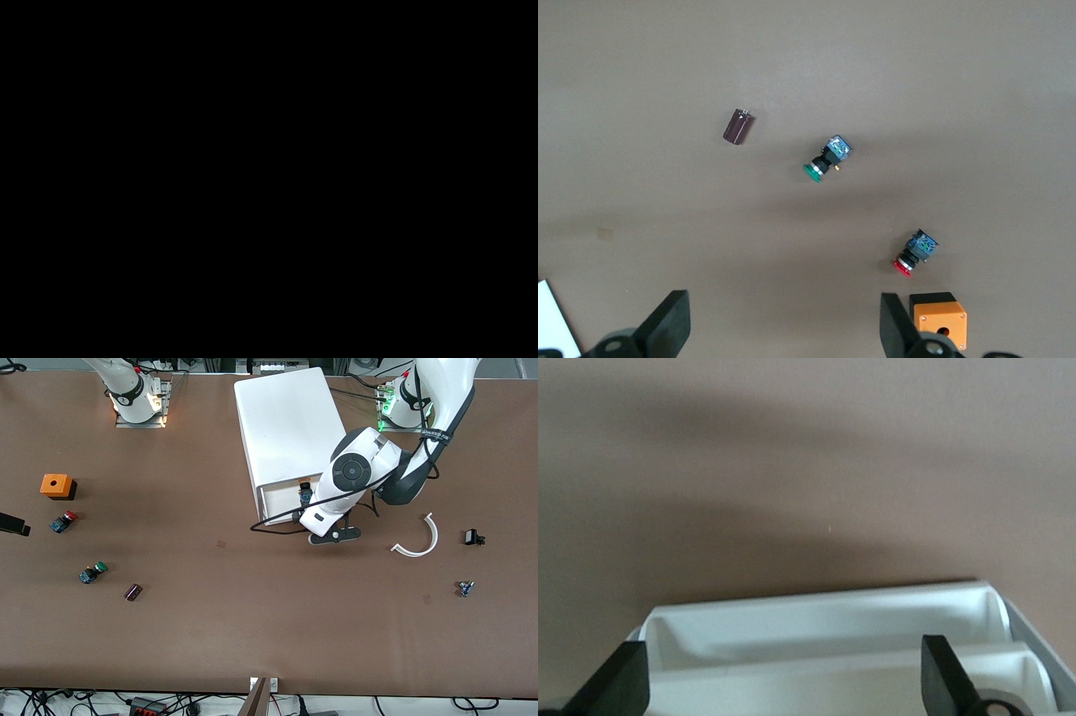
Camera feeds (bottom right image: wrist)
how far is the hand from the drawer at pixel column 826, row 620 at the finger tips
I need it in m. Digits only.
0.181
